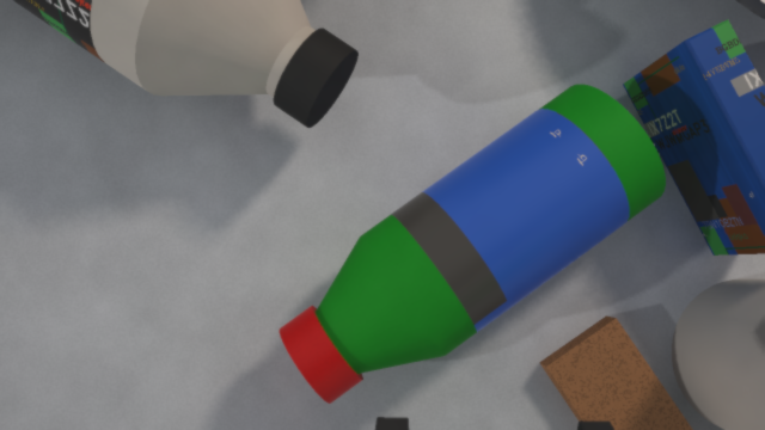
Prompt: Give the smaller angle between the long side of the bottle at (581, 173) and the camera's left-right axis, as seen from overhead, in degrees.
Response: 36

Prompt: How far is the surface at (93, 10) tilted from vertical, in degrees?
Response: 45

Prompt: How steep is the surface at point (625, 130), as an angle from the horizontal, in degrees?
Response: 5

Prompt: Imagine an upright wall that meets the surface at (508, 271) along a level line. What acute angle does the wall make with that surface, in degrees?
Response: 61

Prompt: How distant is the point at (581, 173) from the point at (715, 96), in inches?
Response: 2.0

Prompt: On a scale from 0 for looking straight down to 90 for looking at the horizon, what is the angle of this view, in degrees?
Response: 5

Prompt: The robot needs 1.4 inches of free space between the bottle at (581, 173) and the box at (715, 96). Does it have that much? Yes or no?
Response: No.

